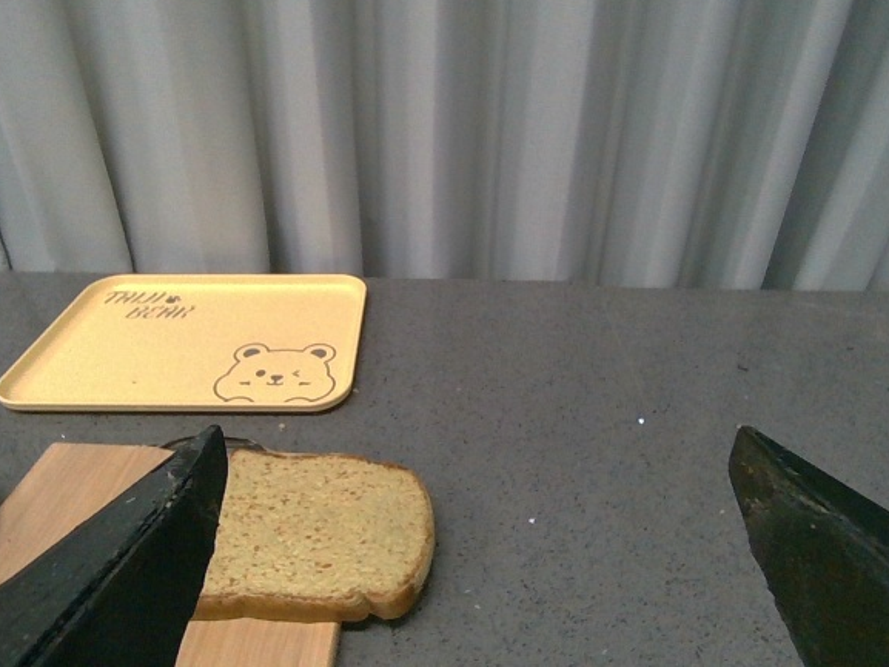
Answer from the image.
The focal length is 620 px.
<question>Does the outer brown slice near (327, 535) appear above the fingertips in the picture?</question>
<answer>no</answer>
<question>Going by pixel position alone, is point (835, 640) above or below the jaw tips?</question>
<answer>below</answer>
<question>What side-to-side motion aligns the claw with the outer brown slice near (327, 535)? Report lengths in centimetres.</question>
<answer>left: 6.2</answer>
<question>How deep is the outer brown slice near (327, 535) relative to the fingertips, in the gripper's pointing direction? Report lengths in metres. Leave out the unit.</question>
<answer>0.176</answer>
